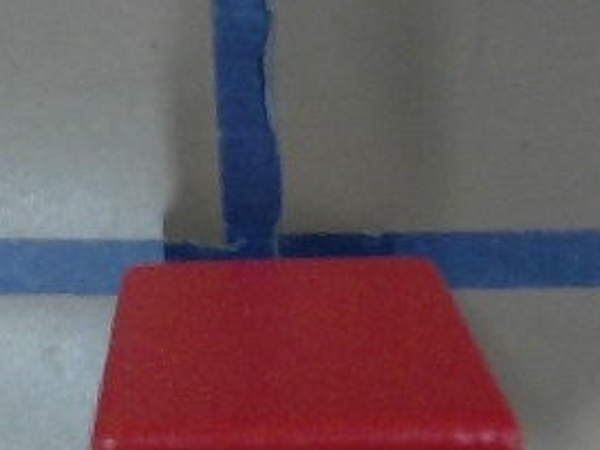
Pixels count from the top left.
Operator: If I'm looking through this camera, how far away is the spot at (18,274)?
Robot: 0.171 m.
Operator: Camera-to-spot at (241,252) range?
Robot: 0.167 m.
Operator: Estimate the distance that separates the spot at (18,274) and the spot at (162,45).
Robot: 0.047 m.
